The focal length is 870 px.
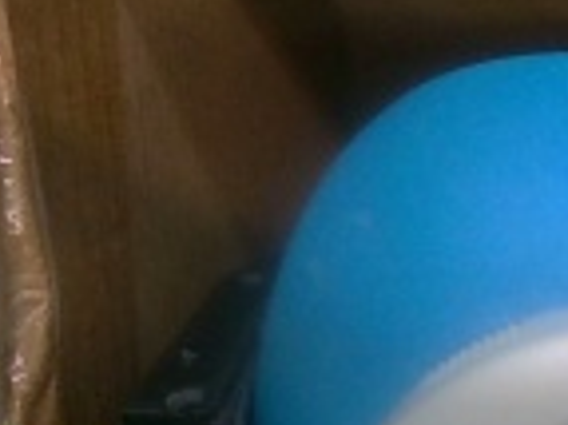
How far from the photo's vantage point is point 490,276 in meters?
0.069

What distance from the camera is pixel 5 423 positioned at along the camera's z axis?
0.081m

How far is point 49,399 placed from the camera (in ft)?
0.269

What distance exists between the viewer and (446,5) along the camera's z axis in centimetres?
23.6

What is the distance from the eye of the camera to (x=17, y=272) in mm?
100

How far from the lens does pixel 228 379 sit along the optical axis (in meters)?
0.080

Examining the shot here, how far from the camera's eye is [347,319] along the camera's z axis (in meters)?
0.075

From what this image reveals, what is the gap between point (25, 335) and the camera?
99 mm

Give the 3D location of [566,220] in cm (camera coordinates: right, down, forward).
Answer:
(2.4, 0.1, 7.0)

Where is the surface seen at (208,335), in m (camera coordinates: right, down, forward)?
(-0.007, 0.012, 0.089)

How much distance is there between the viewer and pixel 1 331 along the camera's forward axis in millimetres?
100
